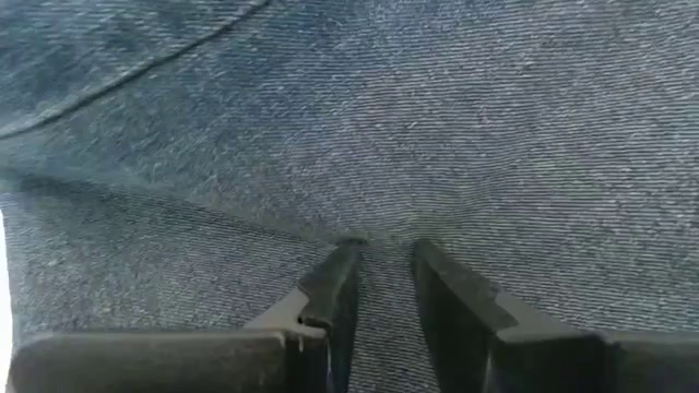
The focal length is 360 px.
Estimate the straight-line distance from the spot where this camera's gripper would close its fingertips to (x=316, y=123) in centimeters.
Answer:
4.7

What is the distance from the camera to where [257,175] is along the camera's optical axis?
0.110 meters

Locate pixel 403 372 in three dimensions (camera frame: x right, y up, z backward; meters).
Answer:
(0.015, -0.050, -0.101)

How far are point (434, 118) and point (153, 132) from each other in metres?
0.088

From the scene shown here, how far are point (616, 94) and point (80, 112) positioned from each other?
166 millimetres

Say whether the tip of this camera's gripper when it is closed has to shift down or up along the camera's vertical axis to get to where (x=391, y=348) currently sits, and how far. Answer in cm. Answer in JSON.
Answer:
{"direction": "down", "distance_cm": 2.5}

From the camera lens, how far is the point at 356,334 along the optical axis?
104 mm

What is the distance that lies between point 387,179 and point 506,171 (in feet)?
0.122

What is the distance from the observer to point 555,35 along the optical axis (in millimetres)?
106

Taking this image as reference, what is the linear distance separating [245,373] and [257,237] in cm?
8.5

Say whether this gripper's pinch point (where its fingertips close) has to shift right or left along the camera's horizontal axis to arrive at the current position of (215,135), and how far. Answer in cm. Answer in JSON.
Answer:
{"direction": "left", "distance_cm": 5.3}

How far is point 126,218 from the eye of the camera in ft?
0.393

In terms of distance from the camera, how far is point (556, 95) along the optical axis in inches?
4.26

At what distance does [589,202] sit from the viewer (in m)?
0.107

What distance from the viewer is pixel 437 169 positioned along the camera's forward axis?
0.108 metres

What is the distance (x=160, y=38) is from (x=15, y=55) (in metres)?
0.041

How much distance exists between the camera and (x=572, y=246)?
0.346 feet

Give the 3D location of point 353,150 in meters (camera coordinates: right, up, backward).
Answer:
(0.001, 0.015, -0.109)

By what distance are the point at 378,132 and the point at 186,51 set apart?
63 millimetres

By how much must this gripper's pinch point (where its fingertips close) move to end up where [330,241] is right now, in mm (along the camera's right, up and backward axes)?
(-17, 5, -4)

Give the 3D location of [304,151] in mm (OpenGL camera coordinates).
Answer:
(-14, 15, -109)

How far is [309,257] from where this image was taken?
0.113m
